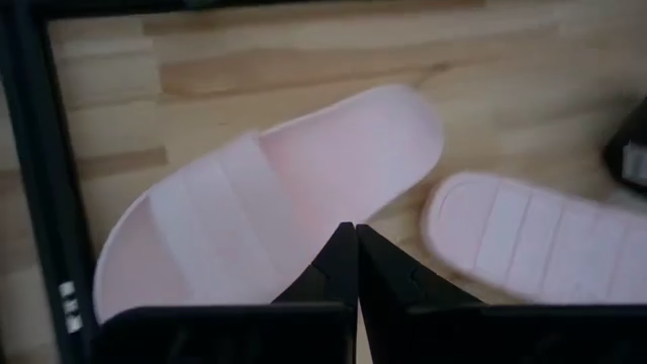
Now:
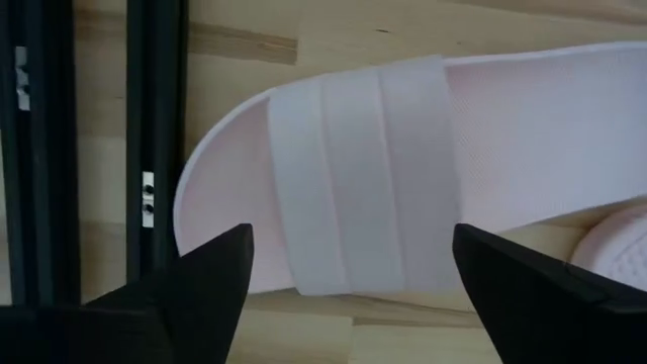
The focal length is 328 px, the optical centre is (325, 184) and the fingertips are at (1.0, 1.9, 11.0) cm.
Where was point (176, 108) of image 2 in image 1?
[79, 224]
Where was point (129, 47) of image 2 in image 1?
[29, 194]
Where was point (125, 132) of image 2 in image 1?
[38, 257]
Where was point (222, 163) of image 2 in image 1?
[129, 251]
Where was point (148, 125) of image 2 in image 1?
[57, 245]
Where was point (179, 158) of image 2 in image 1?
[90, 260]
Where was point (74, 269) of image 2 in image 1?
out of view
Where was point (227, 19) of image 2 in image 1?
[106, 149]
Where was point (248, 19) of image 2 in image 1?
[122, 144]
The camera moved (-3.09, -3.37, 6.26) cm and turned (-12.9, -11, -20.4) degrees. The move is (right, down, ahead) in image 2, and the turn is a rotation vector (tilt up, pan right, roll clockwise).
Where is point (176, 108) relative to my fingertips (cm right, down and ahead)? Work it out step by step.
In image 1: (79, 224)
Lens distortion: small
Without the rotation = (79, 224) rotated by (12.9, 11, 20.4) degrees = (174, 81)
Parallax in y = 81 - 108 = -27 px
Pixels from centre = 81 - 184 = -103 px
Depth = (focal length · move down - pixels from centre · move ahead) / parallax = (328 · (-3.37) - (-103) · 6.26) / (-27) = (-1105.36 - (-644.78)) / (-27) = -460.58 / (-27) = 17.1 cm
Right of the camera = (x - centre x) · depth / focal length = (176 - 325) · 17.1 / 328 = -7.8 cm
Down from the camera = (y - centre y) · depth / focal length = (108 - 184) · 17.1 / 328 = -4.0 cm
Offset = (right, down, depth) - fingertips = (-7.8, -4.0, 17.1) - (1.0, 1.9, 11.0) = (-8.8, -5.9, 6.1) cm
Between the fingers? no
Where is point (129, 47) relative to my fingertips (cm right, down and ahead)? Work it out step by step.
In image 1: (29, 194)
Lens distortion: small, but the shift is too small to rely on once the turn is undone
Depth ≈ 15.8 cm
Right of the camera ≈ -9.6 cm
Down from the camera ≈ -6.7 cm
Offset = (right, down, depth) - fingertips = (-9.6, -6.7, 15.8) - (1.0, 1.9, 11.0) = (-10.6, -8.6, 4.8) cm
Between the fingers? no
